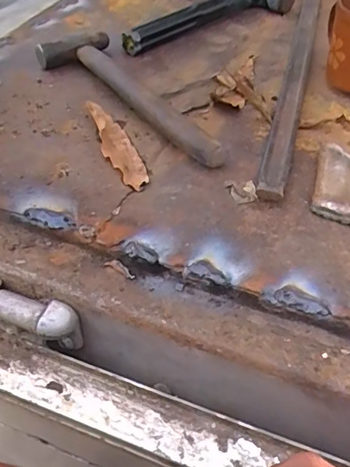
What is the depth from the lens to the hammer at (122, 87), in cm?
49.0
